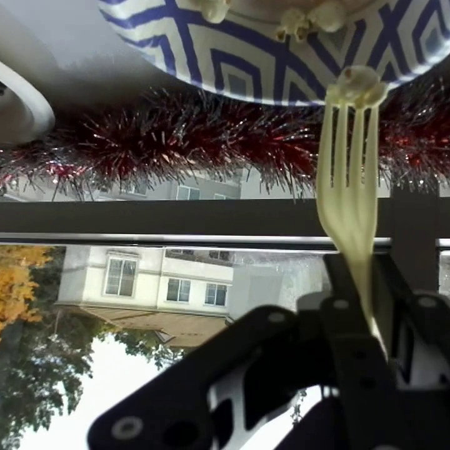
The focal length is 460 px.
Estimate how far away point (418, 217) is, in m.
0.47
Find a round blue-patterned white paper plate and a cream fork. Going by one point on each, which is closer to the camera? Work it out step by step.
Round blue-patterned white paper plate: pixel (226, 57), depth ≈ 23.3 cm
Cream fork: pixel (345, 188), depth ≈ 17.5 cm
Comparison: 17.5 < 23.3
Closer: cream fork
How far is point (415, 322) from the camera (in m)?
0.12
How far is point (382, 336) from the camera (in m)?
0.14
